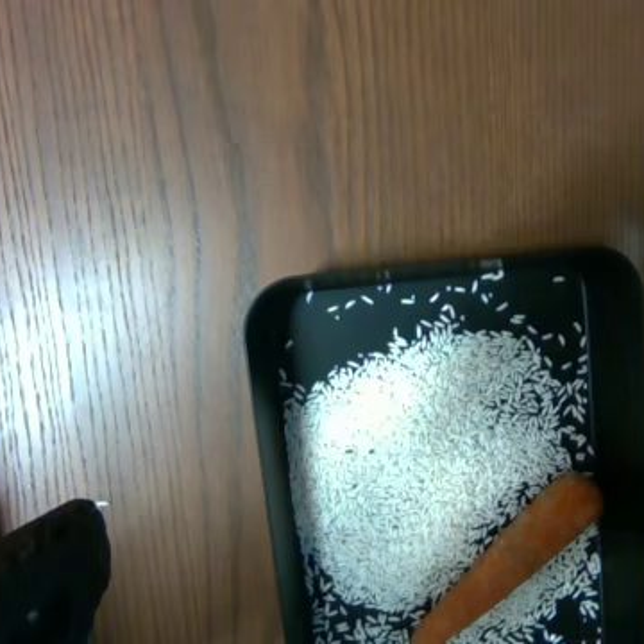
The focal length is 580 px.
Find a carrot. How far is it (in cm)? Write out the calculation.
Location: (562, 510)
Opposite edges: (488, 547), (519, 582)
Size in the image = sqrt((519 - 488)^2 + (582 - 547)^2) = 47 px
Actual size ≈ 2.3 cm
Depth = focal length * actual size / size in the image = 580 * 2.3 / 47 = 28.4 cm
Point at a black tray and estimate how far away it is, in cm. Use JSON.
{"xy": [598, 294], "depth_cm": 30.4}
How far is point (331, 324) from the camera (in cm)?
30.0
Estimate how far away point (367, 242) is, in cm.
29.8
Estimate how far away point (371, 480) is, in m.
0.310
